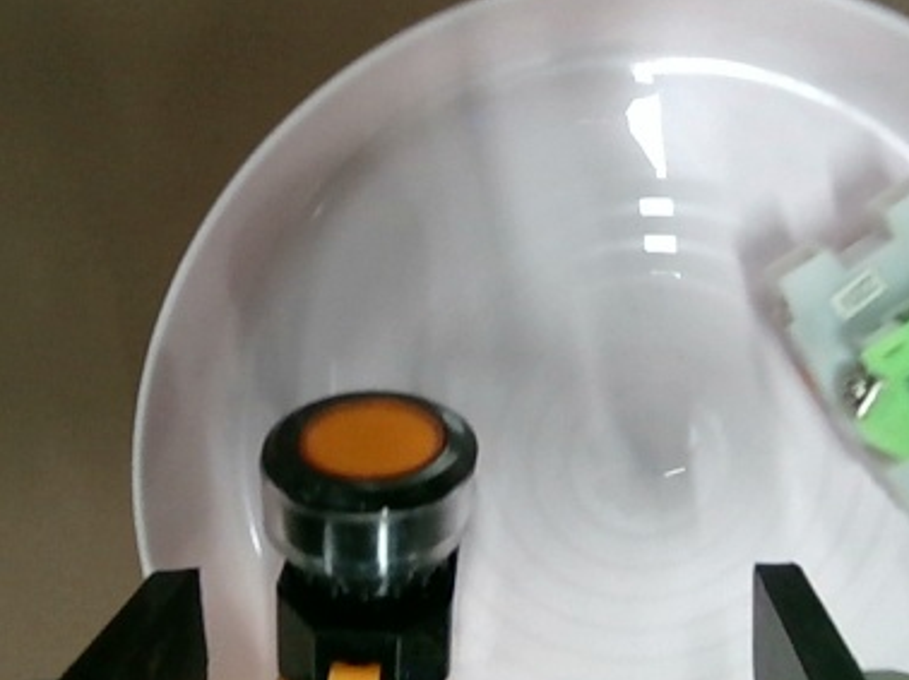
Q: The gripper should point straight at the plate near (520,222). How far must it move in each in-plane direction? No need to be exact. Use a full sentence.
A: The lateral and vertical move bringing the gripper in line with the plate is 1 cm right and 6 cm up.
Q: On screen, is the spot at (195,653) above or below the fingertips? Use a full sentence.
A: In the photo, the spot at (195,653) is below the fingertips.
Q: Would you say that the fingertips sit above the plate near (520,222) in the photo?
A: No.
